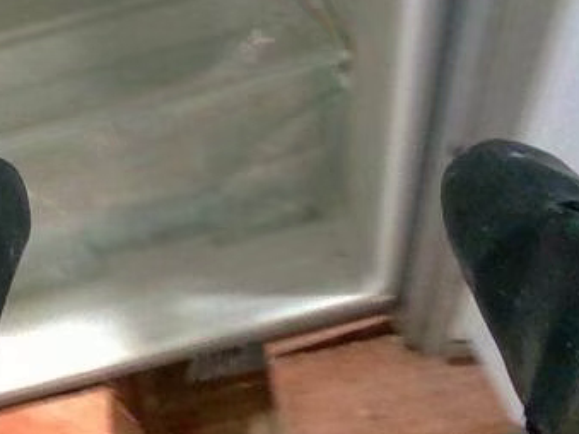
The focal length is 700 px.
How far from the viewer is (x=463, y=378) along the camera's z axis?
2.229 feet

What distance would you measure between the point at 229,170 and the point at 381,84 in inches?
8.42

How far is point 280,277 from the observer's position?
690 millimetres

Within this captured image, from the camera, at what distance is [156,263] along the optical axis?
27.53 inches

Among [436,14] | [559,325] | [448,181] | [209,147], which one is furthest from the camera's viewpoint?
[209,147]

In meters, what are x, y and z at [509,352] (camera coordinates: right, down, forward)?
(0.026, 0.016, 0.091)

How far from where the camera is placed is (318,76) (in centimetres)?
53.4

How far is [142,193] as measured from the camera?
0.61 metres

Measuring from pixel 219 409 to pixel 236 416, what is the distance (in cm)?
2.3

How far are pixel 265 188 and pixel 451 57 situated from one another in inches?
11.97

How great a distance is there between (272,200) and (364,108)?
20.6 cm

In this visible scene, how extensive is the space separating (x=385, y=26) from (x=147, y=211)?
31.6 cm

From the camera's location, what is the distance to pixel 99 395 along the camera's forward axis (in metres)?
0.69

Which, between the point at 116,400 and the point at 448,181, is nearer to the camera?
the point at 448,181

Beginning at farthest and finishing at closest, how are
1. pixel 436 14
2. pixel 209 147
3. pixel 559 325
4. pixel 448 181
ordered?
pixel 209 147, pixel 436 14, pixel 448 181, pixel 559 325

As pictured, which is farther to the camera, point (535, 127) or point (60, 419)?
point (60, 419)

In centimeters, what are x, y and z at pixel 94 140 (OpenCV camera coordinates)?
(-15.4, -6.0, 53.4)

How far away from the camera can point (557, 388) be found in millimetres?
81

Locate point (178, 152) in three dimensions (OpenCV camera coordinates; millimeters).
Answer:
(-94, -54, 576)

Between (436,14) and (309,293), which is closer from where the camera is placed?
(436,14)

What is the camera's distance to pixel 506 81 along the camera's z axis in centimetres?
36.8

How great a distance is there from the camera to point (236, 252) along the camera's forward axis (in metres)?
0.70

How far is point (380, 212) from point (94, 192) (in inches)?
9.51
